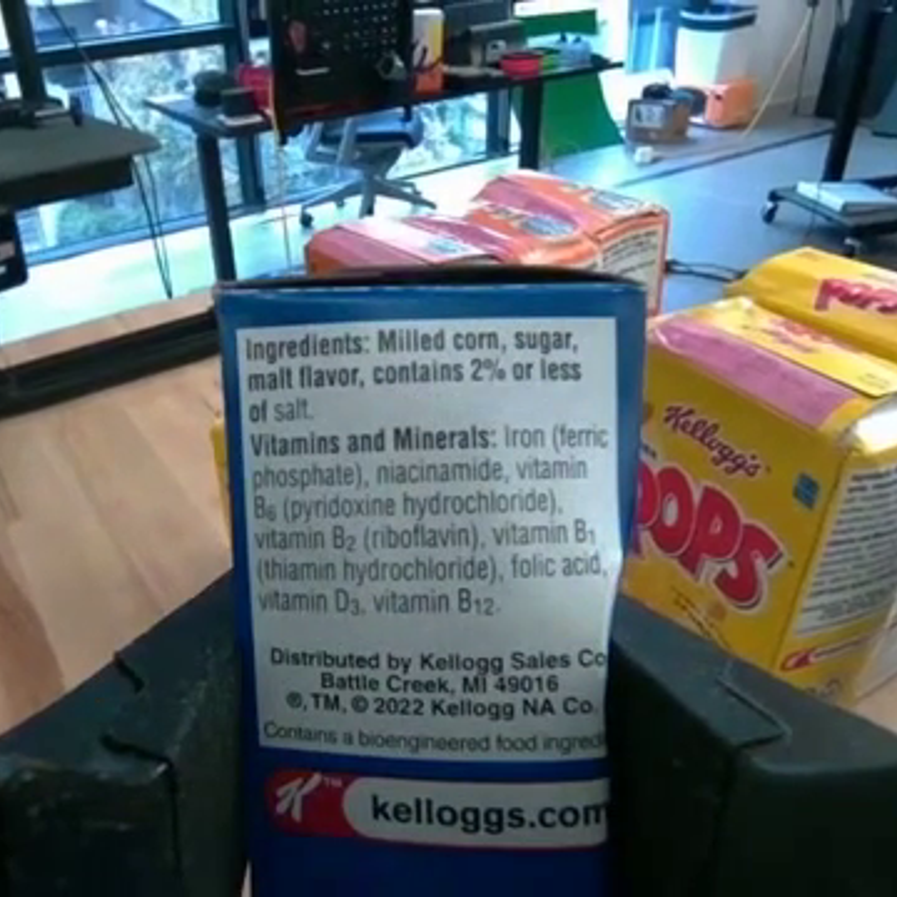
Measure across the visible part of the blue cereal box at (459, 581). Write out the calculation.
True span ≈ 3.8 cm
Edges: (234, 585), (618, 579)
Span in the image = √((618 − 234)² + (585 − 579)²) = 384 px
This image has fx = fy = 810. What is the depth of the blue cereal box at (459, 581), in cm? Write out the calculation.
Distance = focal length × true span ÷ span in the image = 810 × 3.8 ÷ 384 = 8.0 cm
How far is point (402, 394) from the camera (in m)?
0.079
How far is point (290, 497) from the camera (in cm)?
8.1
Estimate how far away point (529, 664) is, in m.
0.079
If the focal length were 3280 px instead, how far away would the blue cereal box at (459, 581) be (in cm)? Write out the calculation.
Distance = focal length × true span ÷ span in the image = 3280 × 3.8 ÷ 384 = 32.5 cm
